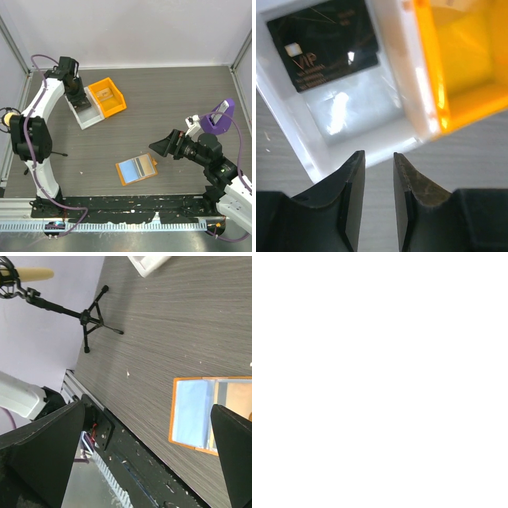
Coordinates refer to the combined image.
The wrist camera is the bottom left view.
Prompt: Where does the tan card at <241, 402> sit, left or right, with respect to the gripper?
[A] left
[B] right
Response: B

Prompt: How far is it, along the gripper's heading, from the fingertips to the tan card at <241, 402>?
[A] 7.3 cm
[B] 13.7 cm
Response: A

